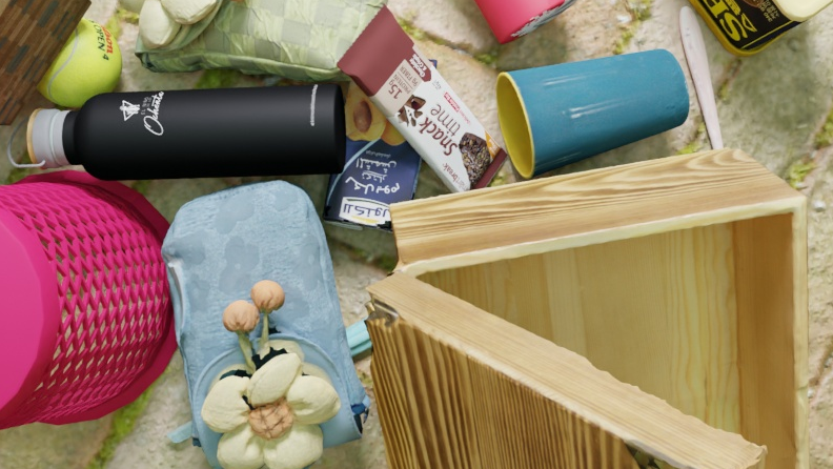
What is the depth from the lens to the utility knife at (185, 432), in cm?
69.5
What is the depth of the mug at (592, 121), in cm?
69.1
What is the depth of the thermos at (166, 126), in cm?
66.0
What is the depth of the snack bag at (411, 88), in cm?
67.3
